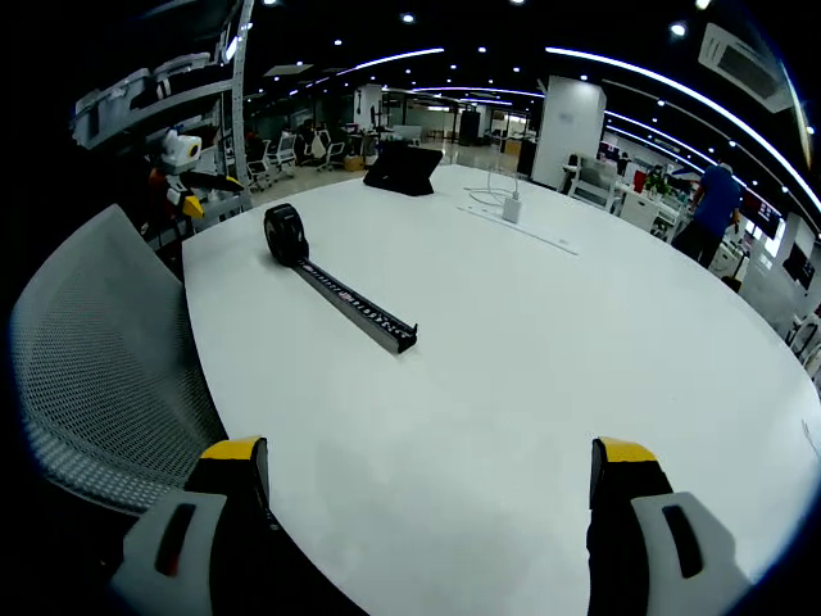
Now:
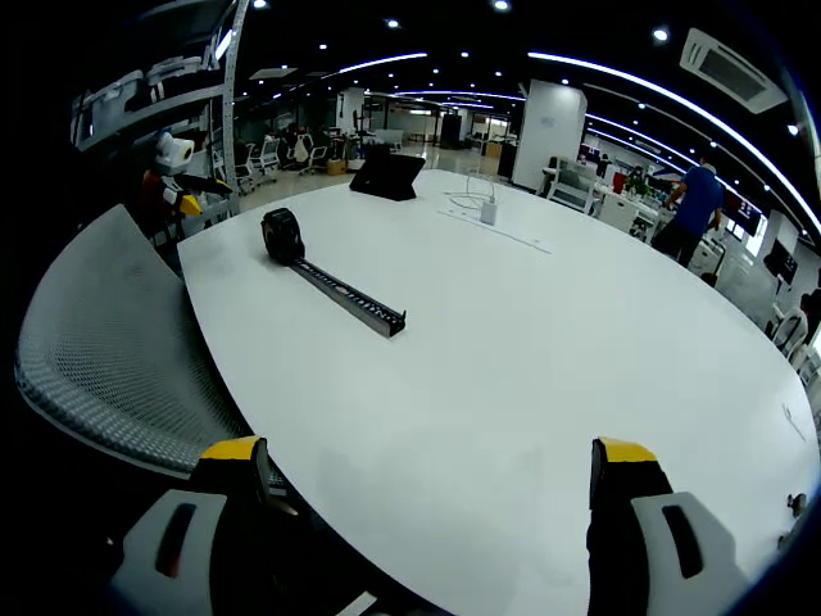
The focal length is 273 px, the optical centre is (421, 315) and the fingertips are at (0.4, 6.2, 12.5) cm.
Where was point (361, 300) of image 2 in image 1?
[366, 309]
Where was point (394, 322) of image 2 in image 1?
[403, 337]
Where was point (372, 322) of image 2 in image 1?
[379, 336]
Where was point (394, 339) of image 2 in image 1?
[403, 356]
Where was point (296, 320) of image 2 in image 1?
[294, 329]
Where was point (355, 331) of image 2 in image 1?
[360, 345]
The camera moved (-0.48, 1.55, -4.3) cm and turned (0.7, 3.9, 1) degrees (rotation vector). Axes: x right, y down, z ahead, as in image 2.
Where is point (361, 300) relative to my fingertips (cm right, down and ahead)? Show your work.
In image 1: (366, 309)
Lens distortion: too large to triangulate
Depth by eye ≈ 33.2 cm
Right of the camera ≈ -7.5 cm
Down from the camera ≈ -1.8 cm
Offset = (right, down, depth) - fingertips = (-7.5, -1.8, 33.2) - (0.4, 6.2, 12.5) = (-7.9, -8.0, 20.7) cm
Between the fingers? no
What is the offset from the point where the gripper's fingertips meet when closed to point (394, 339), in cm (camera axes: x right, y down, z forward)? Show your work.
In image 1: (403, 356)
Lens distortion: small
With the camera's turn undone = (403, 356) rotated by (-0.7, -3.9, -1) degrees = (385, 360)
Disparity in y = 360 - 339 = 21 px
Pixels from centre = 360 - 315 = 45 px
Depth = (focal length · move down - pixels from centre · move ahead) / disparity = (273 · 1.55 - 45 · (-4.3)) / 21 = (423.15 - (-193.5)) / 21 = 616.65 / 21 = 29.4 cm
Right of the camera = (x - centre x) · depth / focal length = (394 - 421) · 29.4 / 273 = -2.9 cm
Down from the camera = (y - centre y) · depth / focal length = (339 - 315) · 29.4 / 273 = 2.6 cm
Offset = (right, down, depth) - fingertips = (-2.9, 2.6, 29.4) - (0.4, 6.2, 12.5) = (-3.3, -3.6, 16.9) cm
Between the fingers? no
